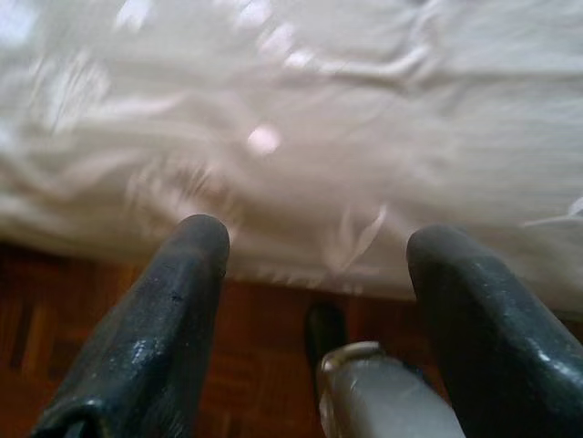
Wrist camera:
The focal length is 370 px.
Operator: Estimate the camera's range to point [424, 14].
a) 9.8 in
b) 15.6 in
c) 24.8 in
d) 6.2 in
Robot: a)
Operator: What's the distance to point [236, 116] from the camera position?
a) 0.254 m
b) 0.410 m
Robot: a)
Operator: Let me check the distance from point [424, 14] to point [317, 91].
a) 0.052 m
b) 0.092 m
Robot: b)
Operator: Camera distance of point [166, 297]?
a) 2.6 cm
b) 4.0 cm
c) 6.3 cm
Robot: c)
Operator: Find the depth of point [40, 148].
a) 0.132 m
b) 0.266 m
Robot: b)
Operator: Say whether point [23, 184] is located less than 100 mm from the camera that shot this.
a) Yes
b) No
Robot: b)
